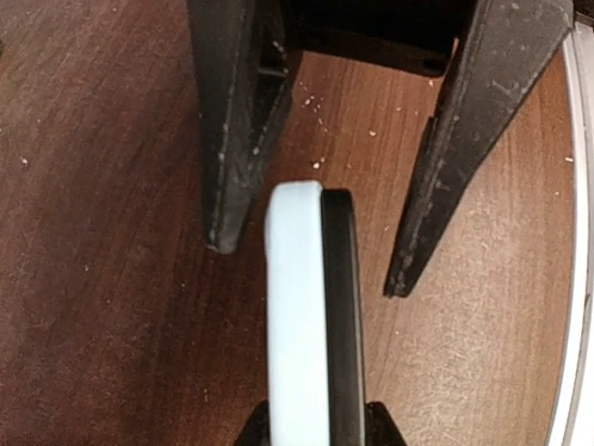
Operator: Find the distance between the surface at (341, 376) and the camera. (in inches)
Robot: I'd estimate 3 in.
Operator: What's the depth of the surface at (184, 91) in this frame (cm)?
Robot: 28 cm.
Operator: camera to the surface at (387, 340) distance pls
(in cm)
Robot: Roughly 22 cm.
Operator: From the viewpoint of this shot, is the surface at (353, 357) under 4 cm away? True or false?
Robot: false
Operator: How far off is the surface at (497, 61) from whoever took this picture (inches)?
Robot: Its depth is about 3 in.
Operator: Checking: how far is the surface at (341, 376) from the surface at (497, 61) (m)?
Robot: Straight line: 0.07 m.
